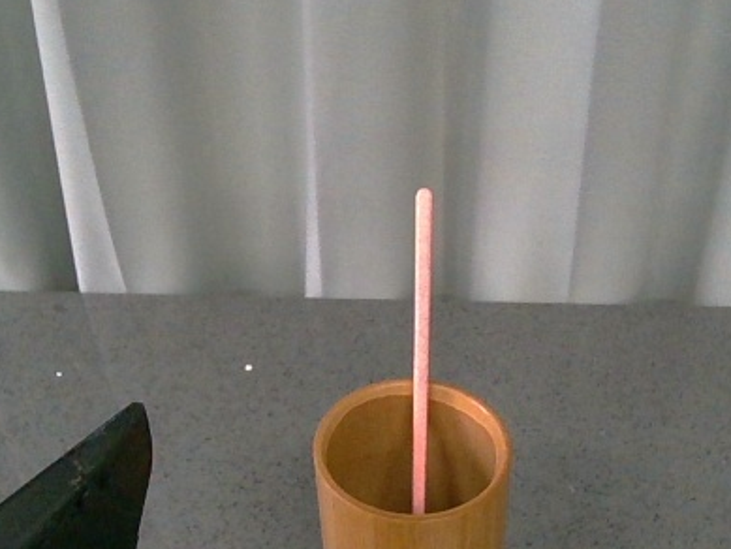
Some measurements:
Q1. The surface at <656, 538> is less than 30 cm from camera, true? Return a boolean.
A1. False

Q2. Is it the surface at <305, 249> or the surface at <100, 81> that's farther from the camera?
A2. surface at <305, 249>

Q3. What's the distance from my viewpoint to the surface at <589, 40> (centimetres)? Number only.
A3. 51.0

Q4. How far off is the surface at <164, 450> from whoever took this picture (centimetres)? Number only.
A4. 50.4

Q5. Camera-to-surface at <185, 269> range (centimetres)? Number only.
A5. 66.7

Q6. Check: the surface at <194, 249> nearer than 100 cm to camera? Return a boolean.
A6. True

